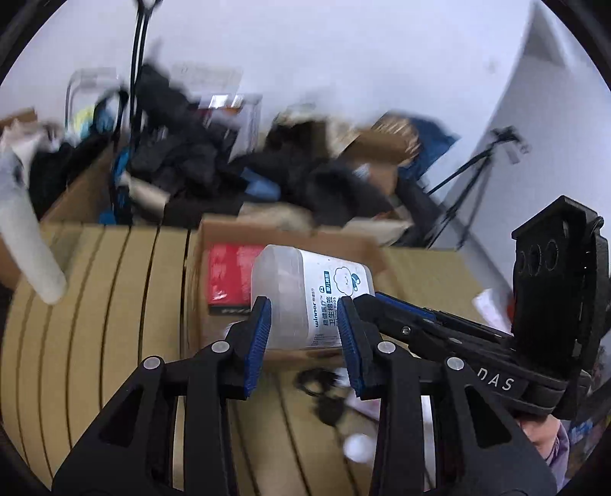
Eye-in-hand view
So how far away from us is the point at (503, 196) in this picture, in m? Somewhere near 1.599 metres.
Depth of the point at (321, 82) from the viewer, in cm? 68.7 centimetres from the camera.
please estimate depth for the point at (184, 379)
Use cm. Somewhere near 6.1 centimetres.
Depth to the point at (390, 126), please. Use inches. The depth is 30.9 inches.
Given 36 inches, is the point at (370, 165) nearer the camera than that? Yes.
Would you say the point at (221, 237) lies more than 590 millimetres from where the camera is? No.
